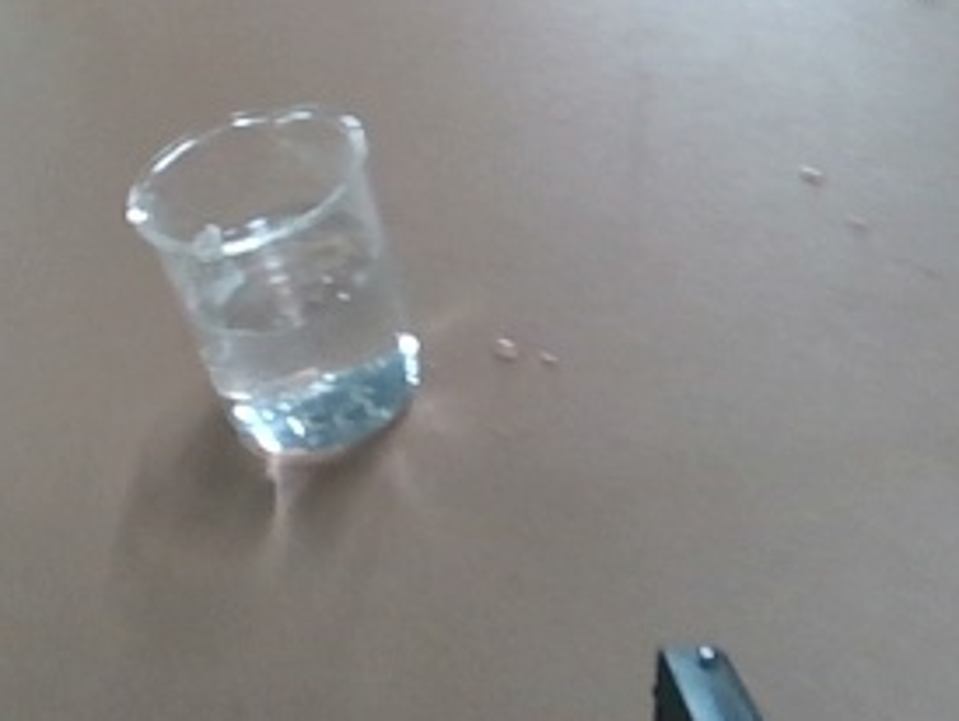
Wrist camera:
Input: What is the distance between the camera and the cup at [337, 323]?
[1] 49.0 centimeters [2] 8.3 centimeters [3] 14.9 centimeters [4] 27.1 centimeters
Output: 4
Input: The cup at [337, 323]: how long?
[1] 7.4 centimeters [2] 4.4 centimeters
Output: 1
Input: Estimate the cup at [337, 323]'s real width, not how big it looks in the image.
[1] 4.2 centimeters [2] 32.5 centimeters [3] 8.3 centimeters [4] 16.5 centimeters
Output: 1
